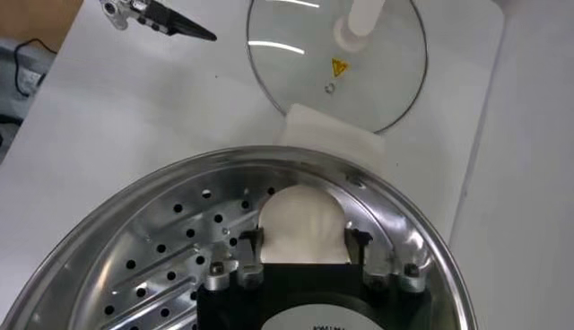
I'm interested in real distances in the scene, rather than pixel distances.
The point at (103, 56) and the point at (84, 161) sit about 5.3 inches from each other.
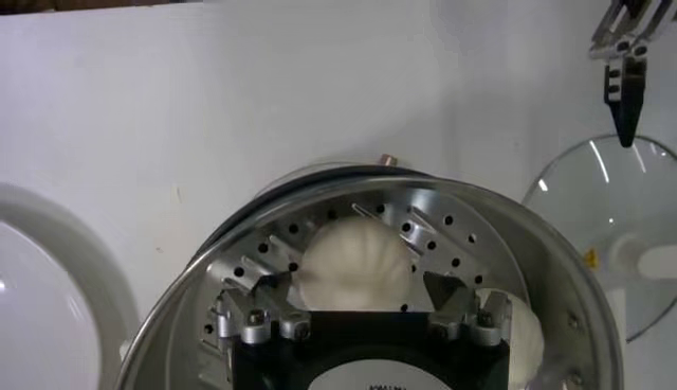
The baozi at pixel (354, 267) and the point at (351, 72) sit about 9.3 inches from each other.
